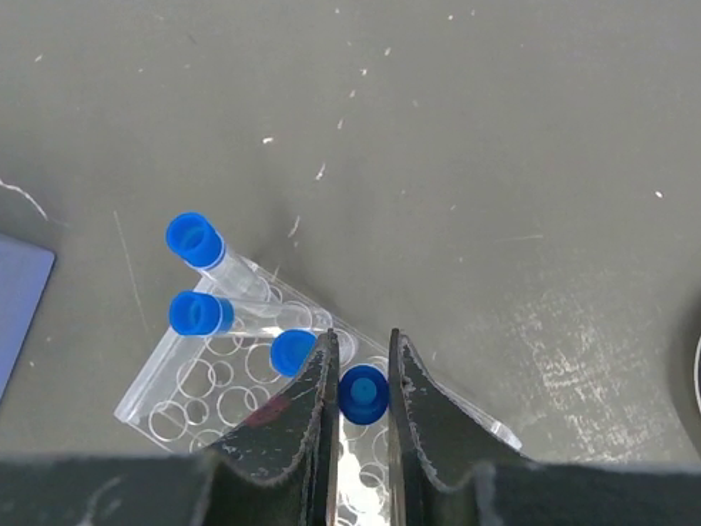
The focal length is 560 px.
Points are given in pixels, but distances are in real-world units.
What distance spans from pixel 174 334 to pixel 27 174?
104 millimetres

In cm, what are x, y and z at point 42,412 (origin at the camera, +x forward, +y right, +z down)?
(25.3, -13.7, 6.7)

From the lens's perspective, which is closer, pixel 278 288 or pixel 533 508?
pixel 533 508

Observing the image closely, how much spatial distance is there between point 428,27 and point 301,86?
0.063 meters

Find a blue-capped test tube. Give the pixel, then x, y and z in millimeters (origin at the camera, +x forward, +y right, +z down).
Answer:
[365,394], at (125, 3, 29)

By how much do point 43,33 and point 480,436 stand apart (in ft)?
0.948

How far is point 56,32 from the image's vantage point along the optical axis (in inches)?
10.81

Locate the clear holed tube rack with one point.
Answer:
(197, 411)

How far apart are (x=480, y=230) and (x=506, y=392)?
70mm

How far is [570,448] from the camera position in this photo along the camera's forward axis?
22.4cm

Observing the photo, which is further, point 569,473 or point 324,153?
point 324,153

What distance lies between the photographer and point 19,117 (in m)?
0.272

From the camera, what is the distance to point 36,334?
25.8 cm

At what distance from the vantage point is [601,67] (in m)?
0.240

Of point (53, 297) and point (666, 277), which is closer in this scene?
point (666, 277)

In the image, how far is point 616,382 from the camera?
0.737 ft

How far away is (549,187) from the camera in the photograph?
23.7 cm

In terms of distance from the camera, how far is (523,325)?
0.761 feet

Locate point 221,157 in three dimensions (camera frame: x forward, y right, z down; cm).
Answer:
(25.7, -5.8, -4.8)
